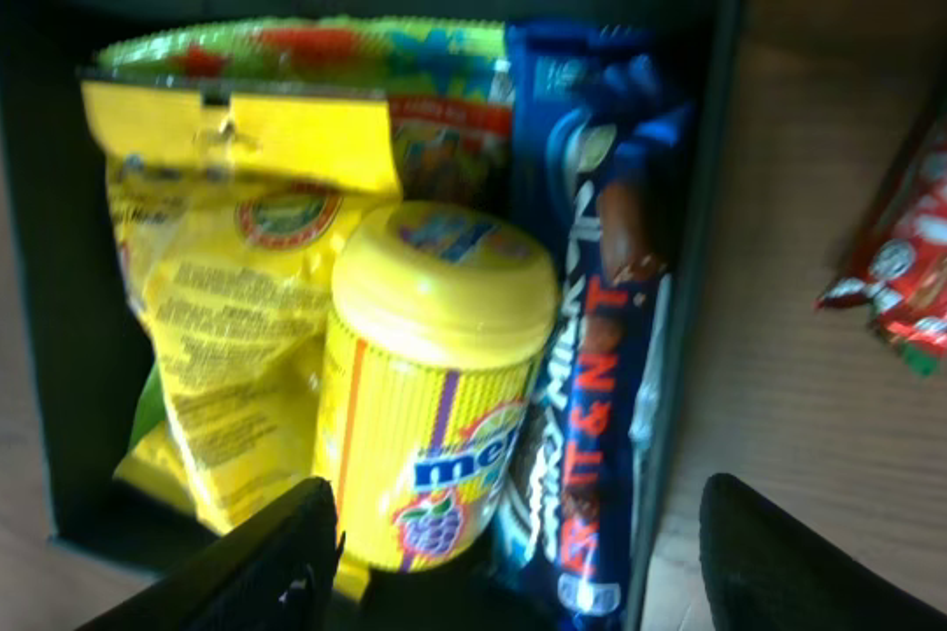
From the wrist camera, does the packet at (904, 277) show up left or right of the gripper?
right

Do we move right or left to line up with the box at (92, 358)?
left

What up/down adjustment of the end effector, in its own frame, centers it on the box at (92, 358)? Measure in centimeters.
down: 2.4 cm

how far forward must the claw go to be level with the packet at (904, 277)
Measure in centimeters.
6.6 cm

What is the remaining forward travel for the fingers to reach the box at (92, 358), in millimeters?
97 mm

